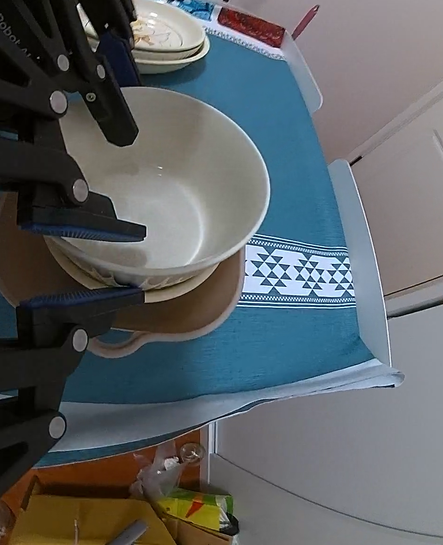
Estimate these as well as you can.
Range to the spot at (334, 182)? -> 334 millimetres
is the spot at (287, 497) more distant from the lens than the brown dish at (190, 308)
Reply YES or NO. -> YES
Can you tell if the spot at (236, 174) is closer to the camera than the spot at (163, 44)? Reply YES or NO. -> YES
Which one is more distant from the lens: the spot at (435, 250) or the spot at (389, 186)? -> the spot at (389, 186)
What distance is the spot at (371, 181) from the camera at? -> 1239 millimetres
